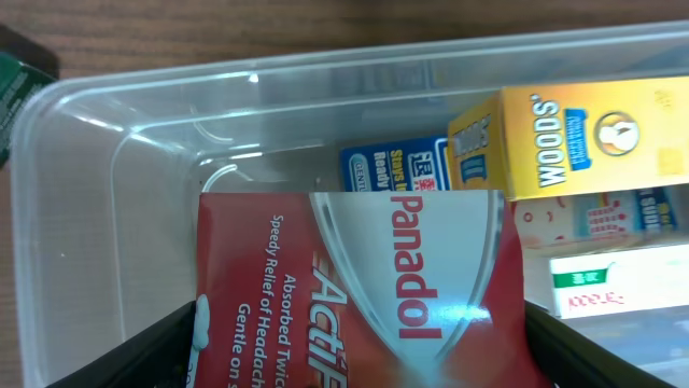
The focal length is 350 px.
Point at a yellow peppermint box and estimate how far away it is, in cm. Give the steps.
Pixel: (567, 139)
Endpoints: (567, 84), (573, 194)
Apparent size = √((573 − 567)² + (194 − 84)²) = 110 px
Real size ≈ 3.9 cm
Distance from the camera = focal length × real size / apparent size = 350 × 3.9 / 110 = 12.4 cm
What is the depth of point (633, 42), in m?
0.13
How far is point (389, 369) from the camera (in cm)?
7.2
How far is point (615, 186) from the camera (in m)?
0.12
